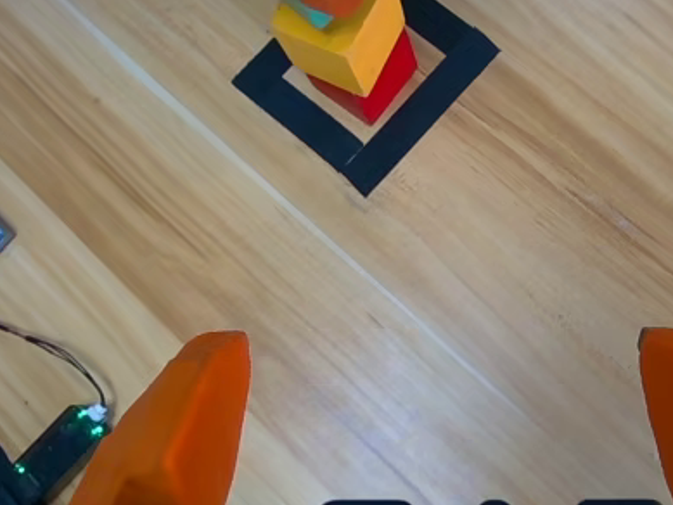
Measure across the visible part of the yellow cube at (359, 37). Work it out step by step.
True size: about 5.3 cm
Edges: (291, 60), (403, 23)
Apparent size = sqrt((403 - 291)^2 + (60 - 23)^2) = 118 px
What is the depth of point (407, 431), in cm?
32.8
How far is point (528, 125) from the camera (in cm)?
33.8
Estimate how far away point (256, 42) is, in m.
0.37
